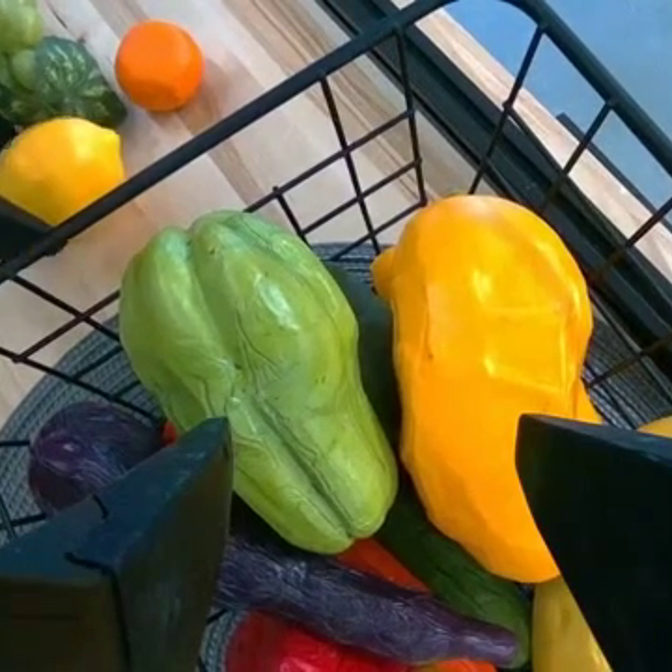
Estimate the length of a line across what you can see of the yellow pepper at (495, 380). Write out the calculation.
Actual span ≈ 11.2 cm
Edge pixels: (479, 197), (514, 579)
Span in the image = √((514 - 479)² + (579 - 197)²) = 384 px
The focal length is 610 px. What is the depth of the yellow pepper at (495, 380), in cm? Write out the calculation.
Depth = focal length · actual span / span in the image = 610 · 11.2 / 384 = 17.8 cm
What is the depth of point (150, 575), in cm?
6.8
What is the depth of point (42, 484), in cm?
18.7
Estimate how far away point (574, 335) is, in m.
0.168
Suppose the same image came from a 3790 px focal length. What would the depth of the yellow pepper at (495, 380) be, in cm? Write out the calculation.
Depth = focal length · actual span / span in the image = 3790 · 11.2 / 384 = 110.5 cm
